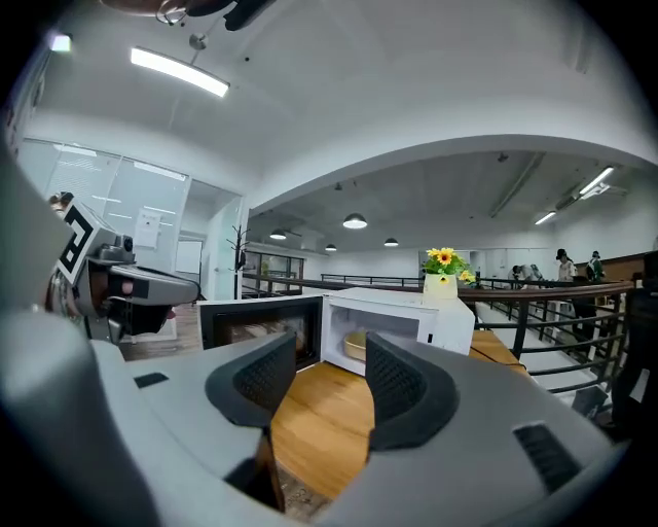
At what distance from the camera does the spot at pixel [248, 184] appear?
About 2.34 m.
Find the distance between the spot at pixel [233, 278] and the spot at pixel [230, 342].
I'd say 2.17 m.
Please report the distance between the lens and the spot at pixel [233, 278].
Close to 2.09 m.
is the spot at pixel [230, 342] further away than 0.2 m from cam
Yep
